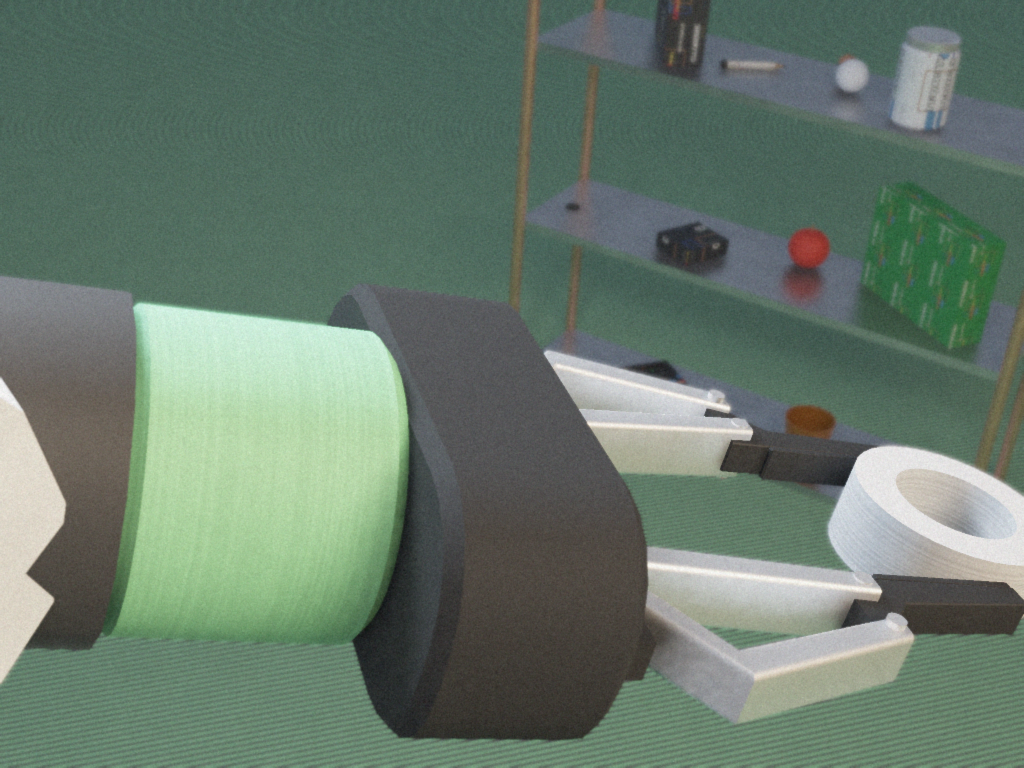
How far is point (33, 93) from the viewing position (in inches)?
136.44

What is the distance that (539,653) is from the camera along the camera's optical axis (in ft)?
0.875

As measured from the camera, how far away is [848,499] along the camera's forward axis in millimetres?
366

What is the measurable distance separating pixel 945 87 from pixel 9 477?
1813mm

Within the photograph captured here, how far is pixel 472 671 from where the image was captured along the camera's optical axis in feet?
0.866

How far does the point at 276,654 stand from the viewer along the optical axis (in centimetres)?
186.1

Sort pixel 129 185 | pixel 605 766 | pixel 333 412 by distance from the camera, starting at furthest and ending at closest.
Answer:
1. pixel 129 185
2. pixel 605 766
3. pixel 333 412

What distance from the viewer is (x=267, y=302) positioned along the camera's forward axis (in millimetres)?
2654

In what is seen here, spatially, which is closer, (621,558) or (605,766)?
(621,558)

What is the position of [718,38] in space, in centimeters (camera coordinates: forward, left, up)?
(220.3, -31.6, 52.9)

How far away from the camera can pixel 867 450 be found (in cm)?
38.0

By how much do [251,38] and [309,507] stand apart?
3.806 m

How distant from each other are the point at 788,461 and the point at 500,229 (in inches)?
103.12

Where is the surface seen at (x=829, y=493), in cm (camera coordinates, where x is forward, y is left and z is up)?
(221.4, -48.9, -16.9)

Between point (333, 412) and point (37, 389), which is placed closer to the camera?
point (37, 389)

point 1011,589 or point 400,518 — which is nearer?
point 400,518

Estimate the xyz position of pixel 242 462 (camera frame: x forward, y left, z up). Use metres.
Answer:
(0.269, 0.050, -0.015)

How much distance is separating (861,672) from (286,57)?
3663 mm

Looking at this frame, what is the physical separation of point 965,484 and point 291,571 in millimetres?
193

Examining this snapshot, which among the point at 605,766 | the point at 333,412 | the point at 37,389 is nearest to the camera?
the point at 37,389

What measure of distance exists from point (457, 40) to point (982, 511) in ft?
12.286

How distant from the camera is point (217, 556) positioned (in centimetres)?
27.0

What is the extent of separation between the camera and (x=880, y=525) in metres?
0.352
